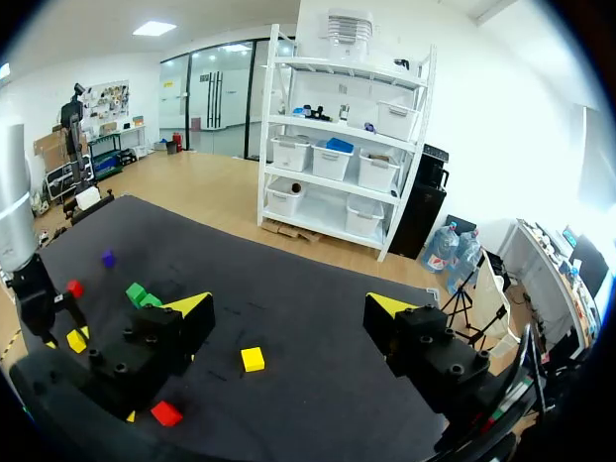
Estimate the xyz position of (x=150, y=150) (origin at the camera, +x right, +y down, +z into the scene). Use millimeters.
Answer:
(-3360, -1709, 3283)

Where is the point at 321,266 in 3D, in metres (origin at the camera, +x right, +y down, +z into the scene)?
(0.033, 0.086, 0.508)

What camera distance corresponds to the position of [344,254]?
68.39 inches

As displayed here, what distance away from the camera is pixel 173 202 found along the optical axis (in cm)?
200.5

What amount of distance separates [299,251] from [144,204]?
1.249m

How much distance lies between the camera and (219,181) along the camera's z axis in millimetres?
2569

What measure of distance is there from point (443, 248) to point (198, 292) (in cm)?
179.8

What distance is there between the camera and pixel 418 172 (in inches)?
61.63

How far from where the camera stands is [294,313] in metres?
0.384

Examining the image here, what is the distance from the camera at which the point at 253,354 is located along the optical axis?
271 mm

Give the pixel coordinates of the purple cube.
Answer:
(109,259)

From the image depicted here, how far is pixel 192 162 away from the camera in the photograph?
3097 millimetres

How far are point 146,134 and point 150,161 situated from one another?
805 millimetres

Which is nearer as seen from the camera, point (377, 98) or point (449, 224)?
point (377, 98)

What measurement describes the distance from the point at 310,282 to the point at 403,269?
1.485 m

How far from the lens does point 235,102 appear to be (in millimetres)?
2973

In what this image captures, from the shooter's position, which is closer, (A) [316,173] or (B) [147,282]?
(B) [147,282]

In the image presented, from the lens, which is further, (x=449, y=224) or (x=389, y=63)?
(x=449, y=224)
